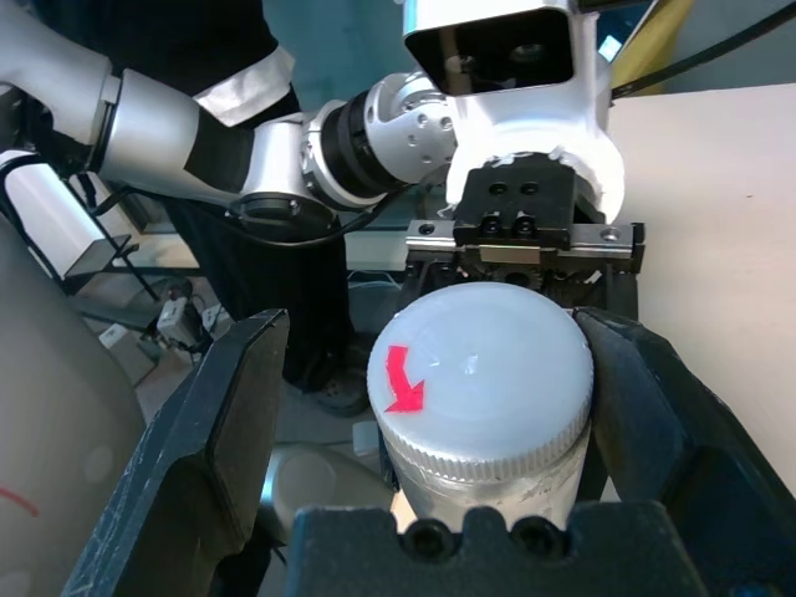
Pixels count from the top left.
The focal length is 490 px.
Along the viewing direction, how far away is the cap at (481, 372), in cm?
10.3
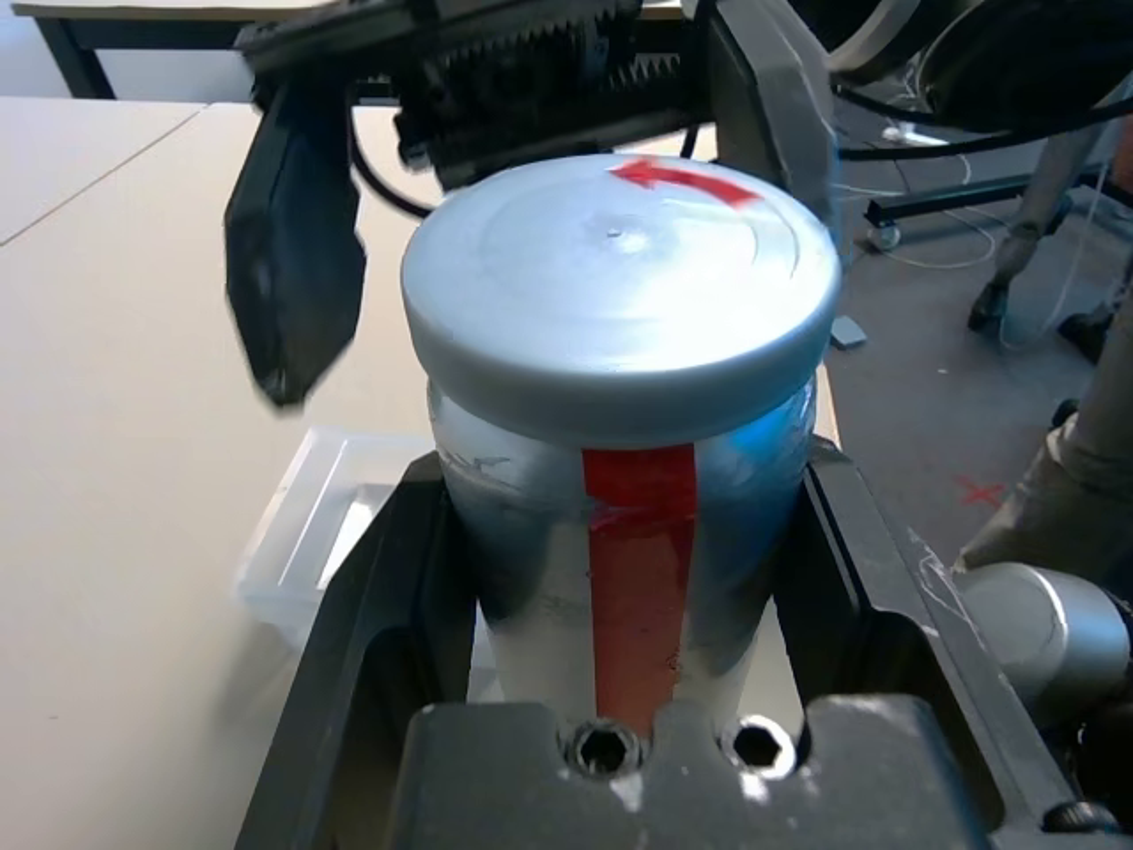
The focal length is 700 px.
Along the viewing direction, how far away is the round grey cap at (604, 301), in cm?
7.8
